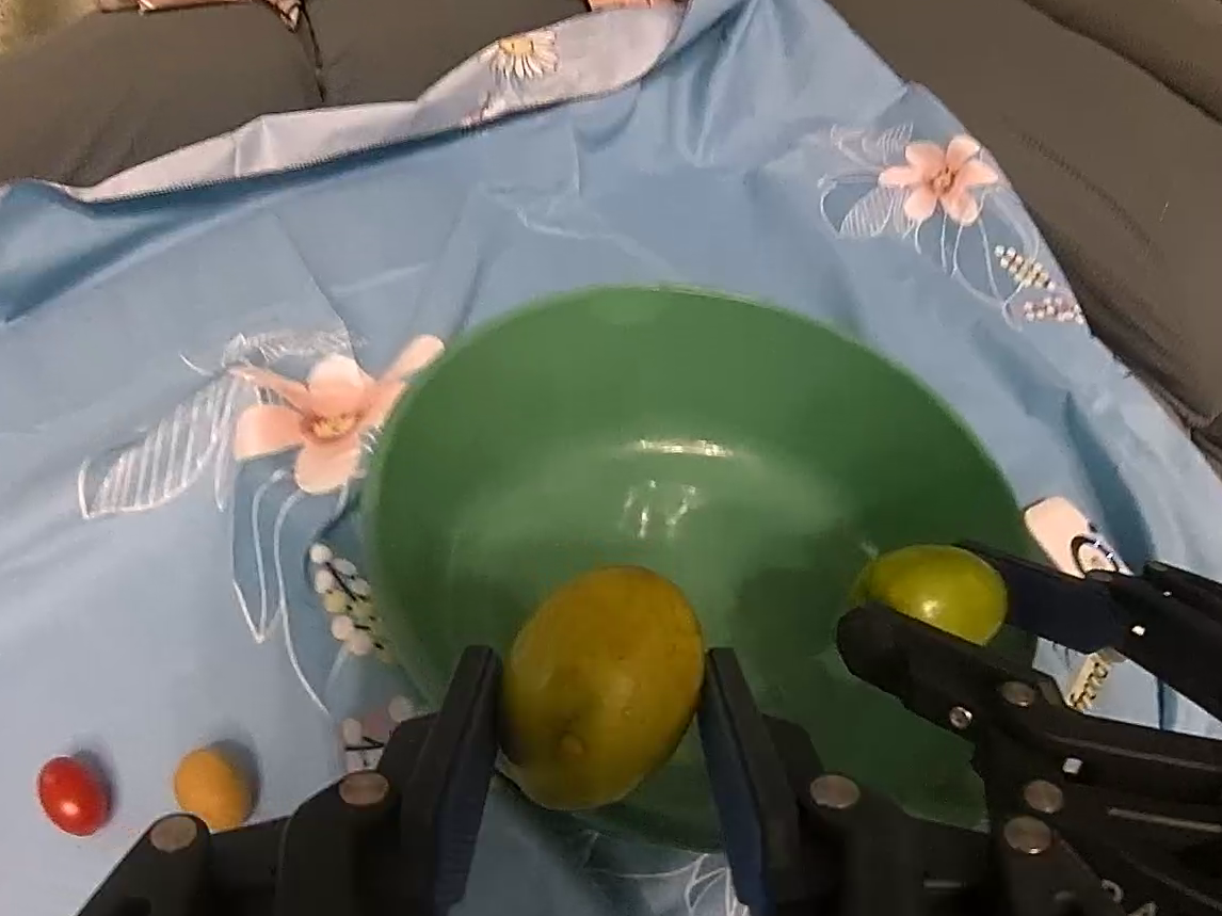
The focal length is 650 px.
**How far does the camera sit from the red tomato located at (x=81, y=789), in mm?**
approx. 148 mm

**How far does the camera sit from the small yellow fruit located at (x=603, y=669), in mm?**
approx. 103 mm

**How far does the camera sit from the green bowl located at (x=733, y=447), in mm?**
approx. 279 mm

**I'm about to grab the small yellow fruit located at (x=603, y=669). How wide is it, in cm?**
approx. 3.4 cm

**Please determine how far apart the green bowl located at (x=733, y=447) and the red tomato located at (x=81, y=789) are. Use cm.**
approx. 28.9 cm

